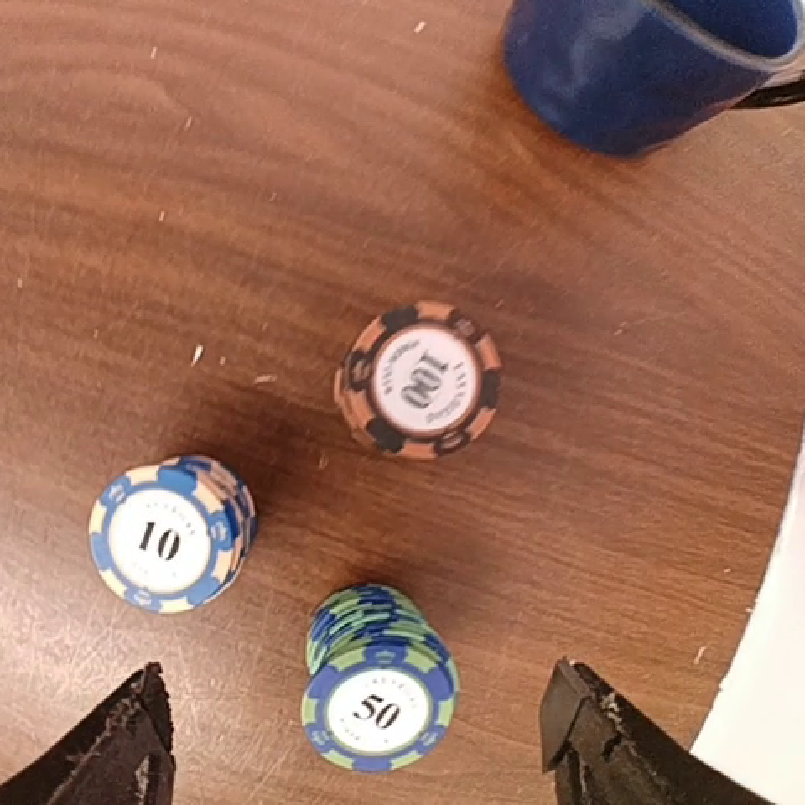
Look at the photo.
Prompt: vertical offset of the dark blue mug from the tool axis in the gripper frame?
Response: up: 12cm

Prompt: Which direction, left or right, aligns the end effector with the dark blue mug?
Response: right

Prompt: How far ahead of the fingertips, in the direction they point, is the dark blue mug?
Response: 10cm

